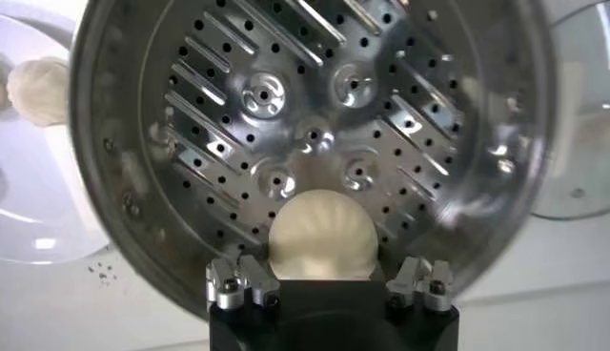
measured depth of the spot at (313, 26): 9.1 inches.
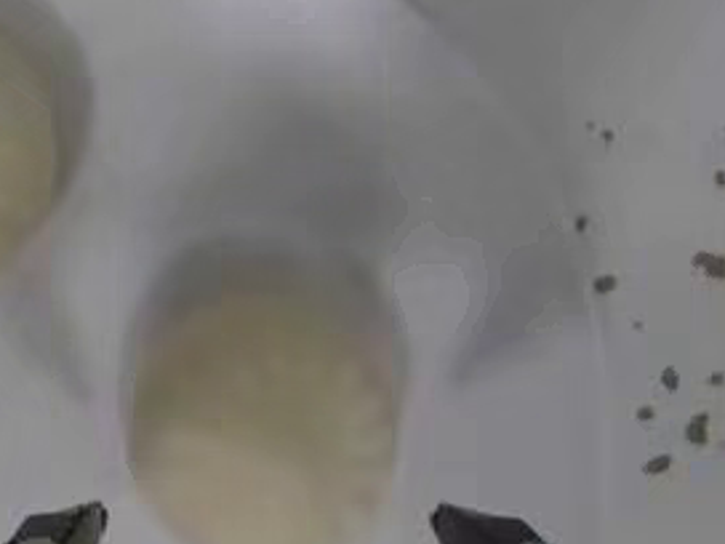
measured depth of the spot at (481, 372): 11.2 inches.
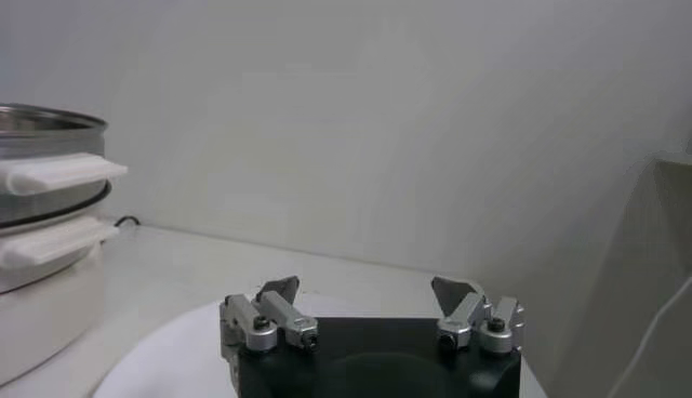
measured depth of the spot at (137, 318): 16.7 inches.
